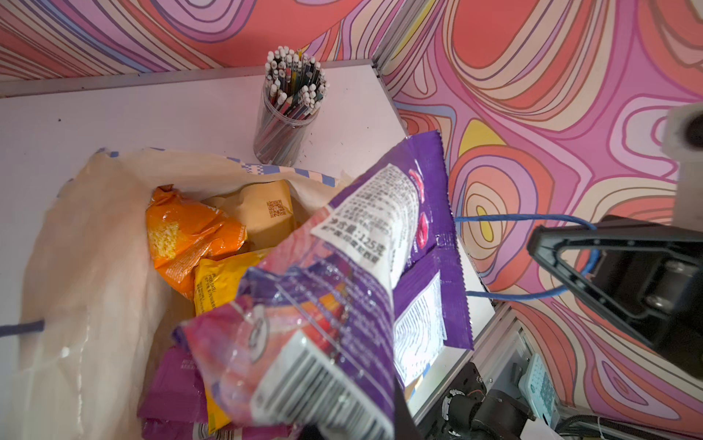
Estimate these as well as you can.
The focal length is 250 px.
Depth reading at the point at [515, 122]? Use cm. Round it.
51 centimeters.
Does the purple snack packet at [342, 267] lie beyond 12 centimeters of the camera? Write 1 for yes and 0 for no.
0
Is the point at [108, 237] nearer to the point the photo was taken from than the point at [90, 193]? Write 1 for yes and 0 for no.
0
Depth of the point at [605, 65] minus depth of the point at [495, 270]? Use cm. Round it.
-27 centimeters.
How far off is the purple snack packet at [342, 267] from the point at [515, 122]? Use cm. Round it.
58 centimeters.
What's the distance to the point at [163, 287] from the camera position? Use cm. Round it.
27 centimeters.
